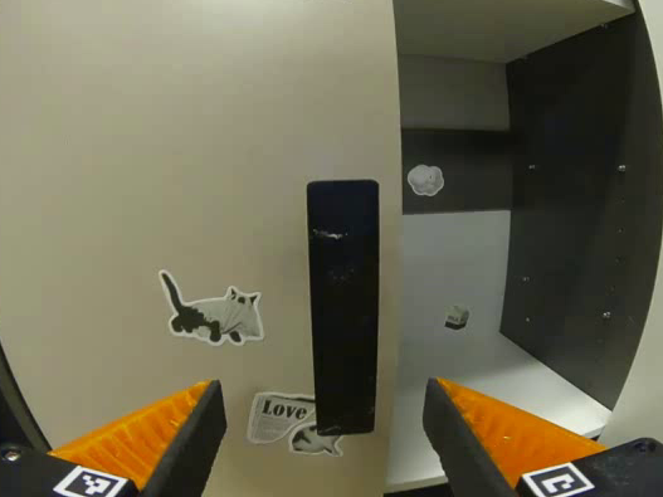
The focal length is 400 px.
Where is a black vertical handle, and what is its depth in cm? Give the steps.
Position in the image: (342, 200)
Opposite edges: (311, 308), (378, 306)
Apparent size = √((378 - 311)² + (308 - 306)²) = 67 px
Actual size ≈ 2.8 cm
Depth = focal length · actual size / apparent size = 400 · 2.8 / 67 = 16.7 cm
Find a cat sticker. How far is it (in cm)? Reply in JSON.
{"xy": [214, 320], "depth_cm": 19.4}
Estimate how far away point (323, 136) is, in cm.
19.3
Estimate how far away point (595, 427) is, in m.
0.27
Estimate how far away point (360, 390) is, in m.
0.17
